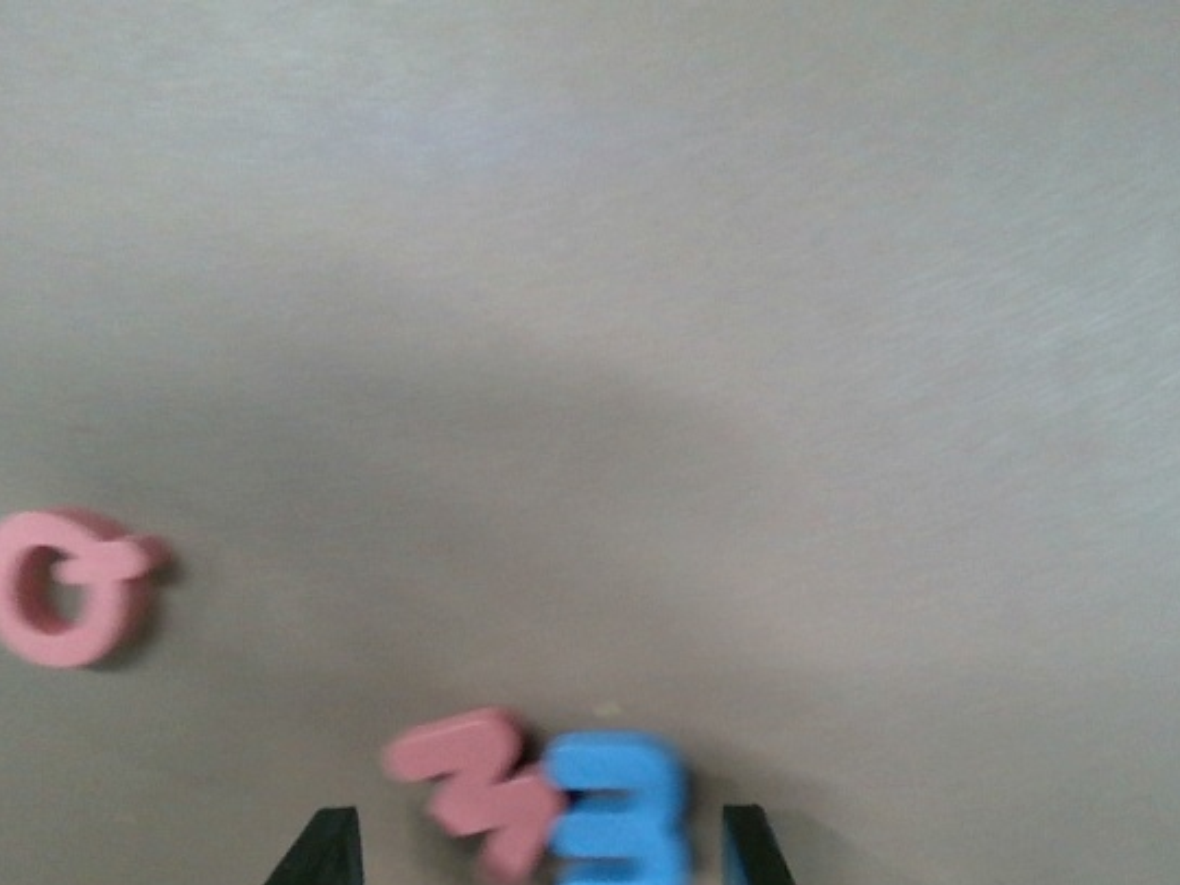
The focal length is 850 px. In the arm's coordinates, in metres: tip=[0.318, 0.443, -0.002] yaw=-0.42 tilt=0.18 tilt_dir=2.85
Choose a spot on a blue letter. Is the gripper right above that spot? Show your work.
Blue letter: pixel (617, 831)
Spot straight below the gripper: (541, 835)
Offset right in the picture ≈ 0.016 m
Offset up in the picture ≈ 0.004 m
Picture right, in the arm's axes = (cos(yaw), sin(yaw)) = (cos(-0.42), sin(-0.42)) = (0.913, -0.408)
Picture up, in the arm's axes = (-sin(yaw), cos(yaw)) = (0.408, 0.913)
Move = offset right · picture right + offset up · picture up = 0.016 · (0.913, -0.408) + 0.004 · (0.408, 0.913) = (0.016, -0.003) m
Goal = tip + move = (0.318, 0.443) + (0.016, -0.003) = (0.334, 0.440) m
Distance to move = √(0.016² + (-0.003)²) = 0.016 m
Lined up (within 0.02 m)? 0.016 < 0.02, so yes
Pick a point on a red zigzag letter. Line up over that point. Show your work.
Red zigzag letter: pixel (481, 792)
Spot straight below the gripper: (541, 835)
Offset right in the picture ≈ -0.011 m
Offset up in the picture ≈ 0.009 m
Picture right, in the arm's axes = (cos(yaw), sin(yaw)) = (cos(-0.42), sin(-0.42)) = (0.913, -0.408)
Picture up, in the arm's axes = (-sin(yaw), cos(yaw)) = (0.408, 0.913)
Move = offset right · picture right + offset up · picture up = -0.011 · (0.913, -0.408) + 0.009 · (0.408, 0.913) = (-0.006, 0.013) m
Goal = tip + move = (0.318, 0.443) + (-0.006, 0.013) = (0.312, 0.456) m
Distance to move = √((-0.006)² + 0.013²) = 0.014 m
Lined up already (within 0.02 m)? 0.014 < 0.02, so yes
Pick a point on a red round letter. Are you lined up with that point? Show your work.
Red round letter: pixel (57, 588)
Spot straight below the gripper: (541, 835)
Offset right in the picture ≈ -0.105 m
Offset up in the picture ≈ 0.045 m
Picture right, in the arm's axes = (cos(yaw), sin(yaw)) = (cos(-0.42), sin(-0.42)) = (0.913, -0.408)
Picture up, in the arm's axes = (-sin(yaw), cos(yaw)) = (0.408, 0.913)
Move = offset right · picture right + offset up · picture up = -0.105 · (0.913, -0.408) + 0.045 · (0.408, 0.913) = (-0.078, 0.084) m
Goal = tip + move = (0.318, 0.443) + (-0.078, 0.084) = (0.240, 0.527) m
Distance to move = √((-0.078)² + 0.084²) = 0.115 m
Lined up (within 0.02 m)? 0.115 ≥ 0.02, so no
